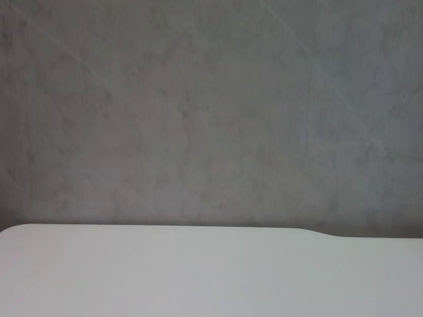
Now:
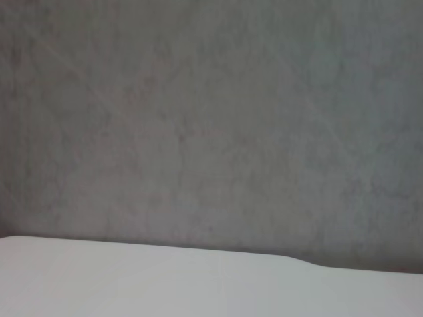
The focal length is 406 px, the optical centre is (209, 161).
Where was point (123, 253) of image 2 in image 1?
[133, 235]
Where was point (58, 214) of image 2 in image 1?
[65, 200]
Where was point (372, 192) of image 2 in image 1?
[385, 158]
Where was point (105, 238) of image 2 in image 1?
[115, 221]
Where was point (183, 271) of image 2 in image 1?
[195, 249]
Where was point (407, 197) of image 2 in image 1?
[422, 161]
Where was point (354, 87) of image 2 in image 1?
[362, 49]
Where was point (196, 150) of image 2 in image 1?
[201, 126]
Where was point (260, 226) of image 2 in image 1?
[271, 200]
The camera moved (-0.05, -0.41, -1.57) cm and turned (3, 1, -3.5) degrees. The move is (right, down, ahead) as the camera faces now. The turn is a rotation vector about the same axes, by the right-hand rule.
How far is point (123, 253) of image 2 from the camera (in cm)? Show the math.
Same point in image 1: (133, 235)
Lens distortion: small
Corrected for the turn = (133, 235) rotated by (-3, -1, 3.5) degrees = (120, 252)
Disparity in x = 120 - 123 = -3 px, too small to triangulate
Estimated depth ≈ 49.1 cm
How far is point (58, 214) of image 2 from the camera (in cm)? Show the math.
Same point in image 1: (65, 200)
Lens distortion: small
Corrected for the turn = (65, 200) rotated by (-3, -1, 3.5) degrees = (53, 213)
Disparity in x = 53 - 58 = -5 px, too small to triangulate
Estimated depth ≈ 55.3 cm
